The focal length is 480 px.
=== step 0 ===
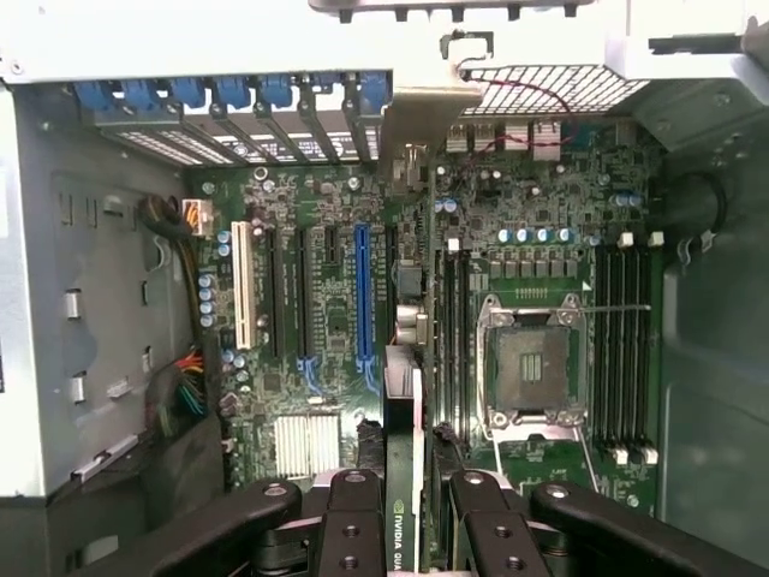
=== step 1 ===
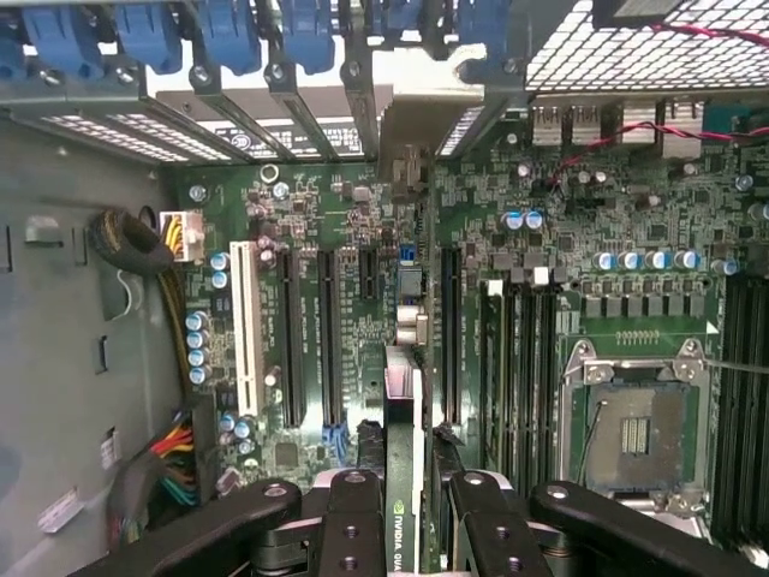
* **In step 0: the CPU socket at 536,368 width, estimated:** 3.0in.
